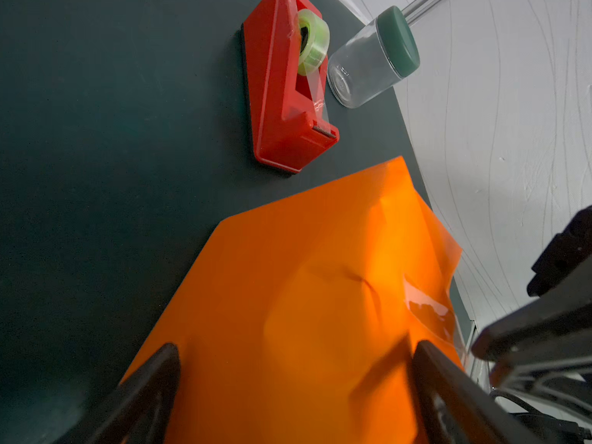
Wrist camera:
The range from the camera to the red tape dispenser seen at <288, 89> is 21.8 centimetres.
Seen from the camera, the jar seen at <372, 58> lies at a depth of 33.6 centimetres.
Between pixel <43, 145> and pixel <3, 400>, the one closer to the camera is pixel <3, 400>.
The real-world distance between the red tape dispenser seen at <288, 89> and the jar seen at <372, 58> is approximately 18.7 centimetres.
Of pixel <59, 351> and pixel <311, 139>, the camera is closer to pixel <59, 351>.
